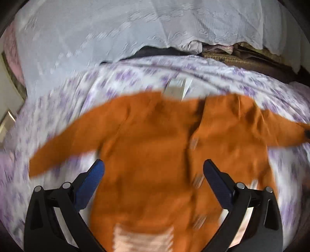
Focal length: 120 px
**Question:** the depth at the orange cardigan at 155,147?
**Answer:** It's about 0.193 meters away.

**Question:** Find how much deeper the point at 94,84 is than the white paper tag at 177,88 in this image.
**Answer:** The point at 94,84 sits 0.050 meters further back.

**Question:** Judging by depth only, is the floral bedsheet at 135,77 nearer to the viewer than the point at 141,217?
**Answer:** no

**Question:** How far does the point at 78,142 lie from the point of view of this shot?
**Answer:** It's roughly 0.203 meters from the lens.

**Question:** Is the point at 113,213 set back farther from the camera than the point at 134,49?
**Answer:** no

